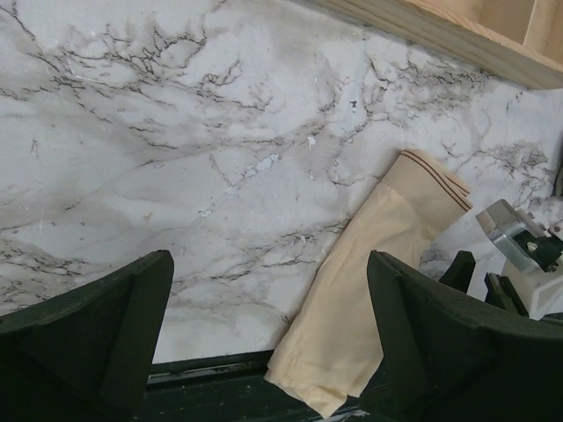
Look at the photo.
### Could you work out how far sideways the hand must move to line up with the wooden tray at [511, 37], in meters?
0.190 meters right

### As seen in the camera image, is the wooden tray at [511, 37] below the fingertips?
no

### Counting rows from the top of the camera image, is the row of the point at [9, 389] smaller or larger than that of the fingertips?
larger

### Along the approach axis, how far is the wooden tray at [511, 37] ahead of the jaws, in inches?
about 8.1 inches

